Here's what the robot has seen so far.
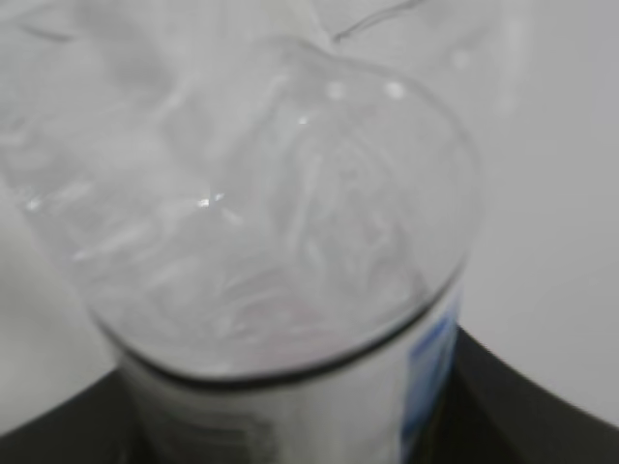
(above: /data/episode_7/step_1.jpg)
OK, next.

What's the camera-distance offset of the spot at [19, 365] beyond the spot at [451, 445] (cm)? 9.9
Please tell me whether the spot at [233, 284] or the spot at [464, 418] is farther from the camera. spot at [233, 284]
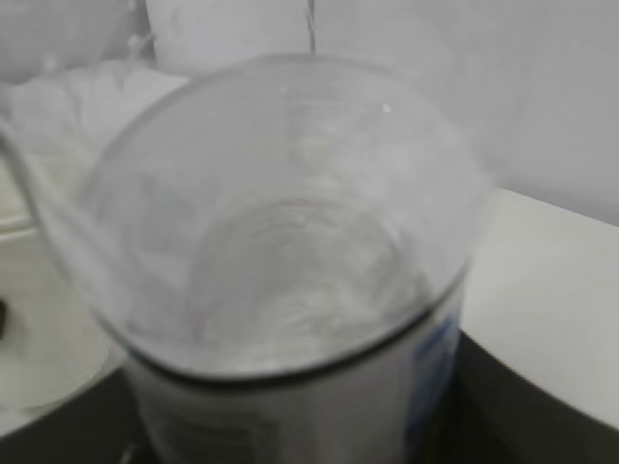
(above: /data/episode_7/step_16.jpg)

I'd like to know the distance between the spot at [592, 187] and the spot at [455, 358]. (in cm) 36.8
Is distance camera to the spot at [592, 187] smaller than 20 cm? No.
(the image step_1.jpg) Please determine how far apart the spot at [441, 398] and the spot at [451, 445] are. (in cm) 0.7
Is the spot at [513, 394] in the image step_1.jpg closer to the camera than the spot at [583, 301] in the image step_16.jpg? Yes.
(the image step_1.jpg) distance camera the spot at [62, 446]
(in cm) 6.0
